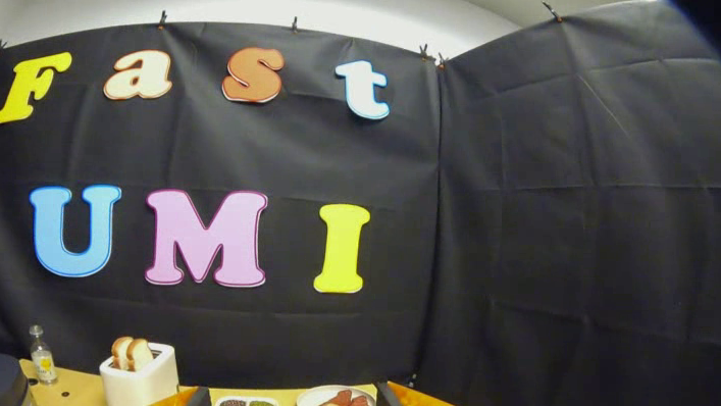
Need to know if the point at <323, 392> is further from the camera than the point at <230, 4>. Return JSON. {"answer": false}
Now find how far the point at <381, 347> is from the point at <357, 401>. Report lengths in cm. Roughly is fine. Return JSON. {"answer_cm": 36}
How far into the scene is the point at <453, 176>, counting from the camera? Report lengths in cm. Roughly is fine. Return JSON. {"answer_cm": 122}
What distance is the point at <381, 347> from the camera at? Report lengths in cm. Roughly is fine. Return JSON. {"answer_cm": 102}
